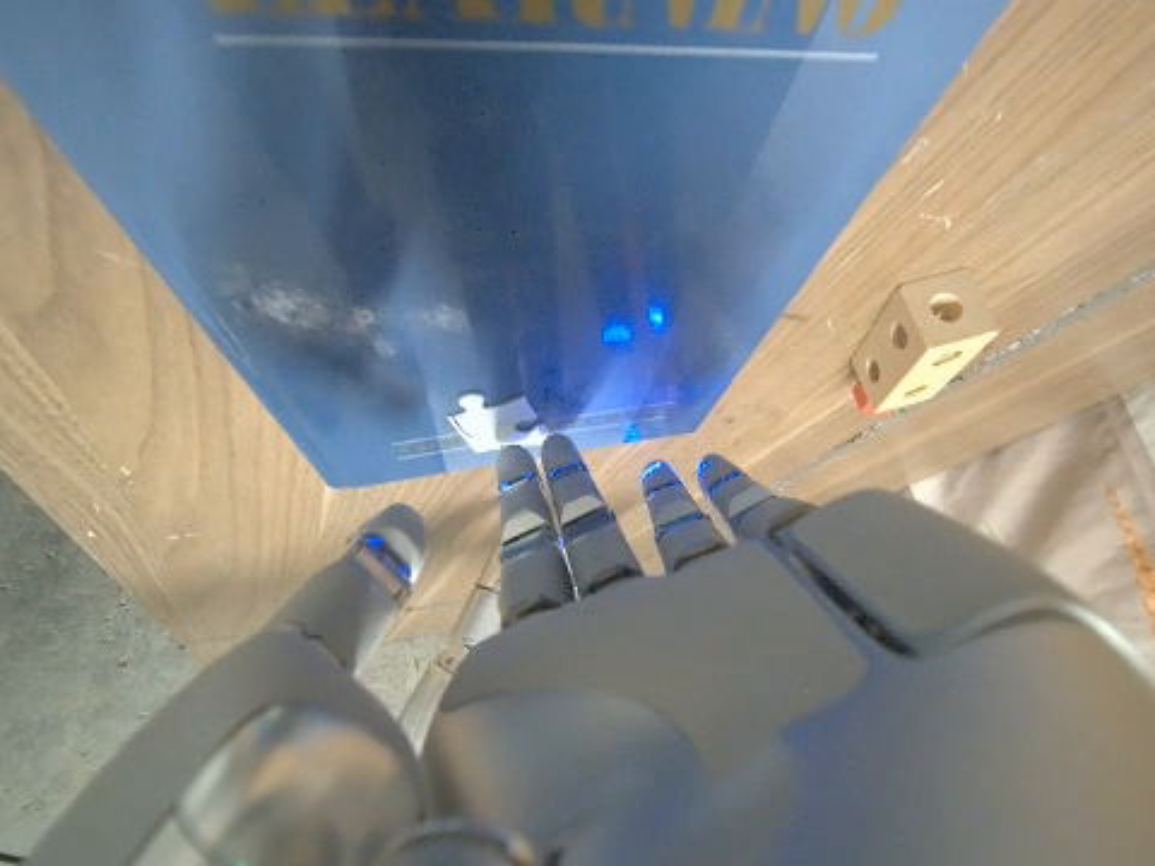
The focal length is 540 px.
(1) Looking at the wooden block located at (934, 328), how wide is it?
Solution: Somewhere near 4.0 cm.
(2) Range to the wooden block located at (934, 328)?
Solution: Depth: 21.6 cm.
